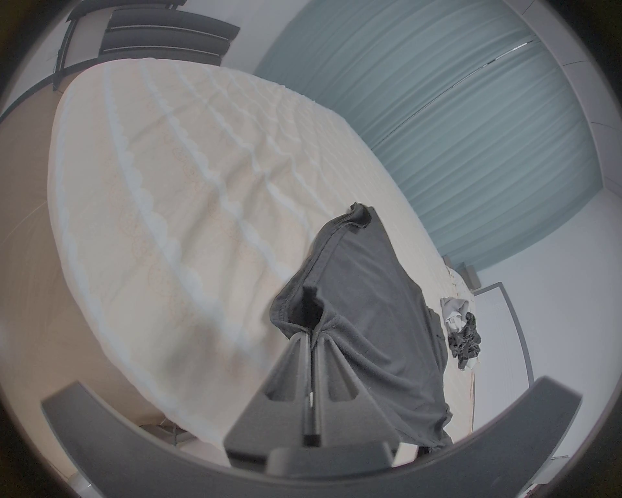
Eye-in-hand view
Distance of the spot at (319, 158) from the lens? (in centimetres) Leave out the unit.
36.9
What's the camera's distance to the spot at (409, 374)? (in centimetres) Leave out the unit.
23.5
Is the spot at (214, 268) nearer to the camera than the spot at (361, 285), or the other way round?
spot at (214, 268)
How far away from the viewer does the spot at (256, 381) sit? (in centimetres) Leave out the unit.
10.9
